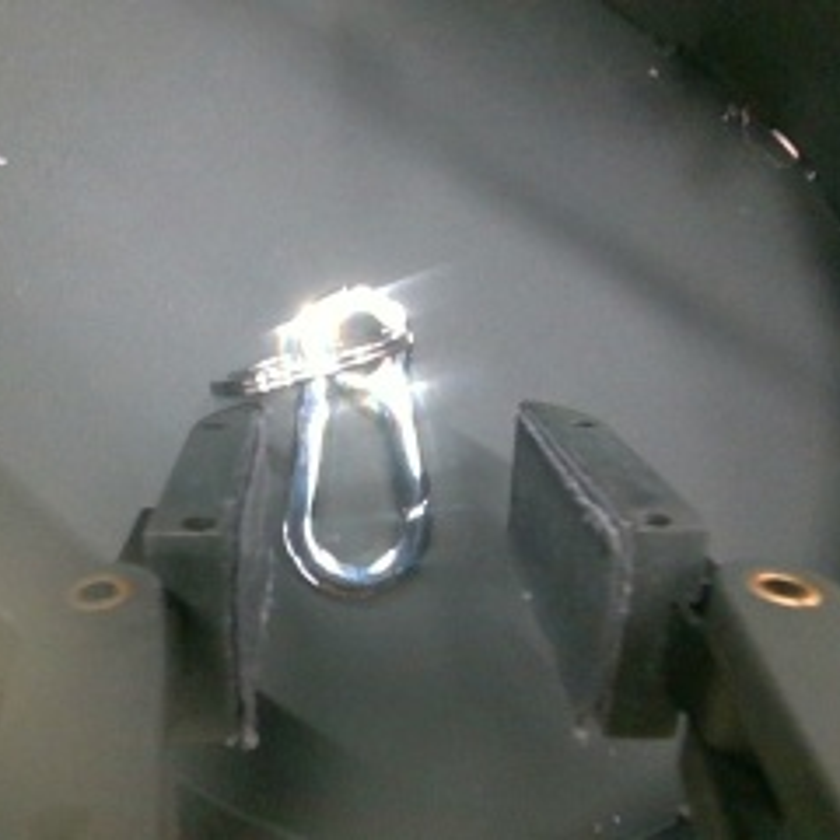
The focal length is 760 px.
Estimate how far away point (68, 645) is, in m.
0.061
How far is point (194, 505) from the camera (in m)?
0.074
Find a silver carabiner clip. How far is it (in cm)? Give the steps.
Pixel: (355, 365)
Edges: (297, 320), (408, 570)
Size in pixels = sqrt((408 - 297)**2 + (570 - 320)**2) = 274 px
Real size ~ 4.6 cm
Depth = focal length * real size / size in pixels = 760 * 4.6 / 274 = 12.8 cm
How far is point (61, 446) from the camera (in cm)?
12.8
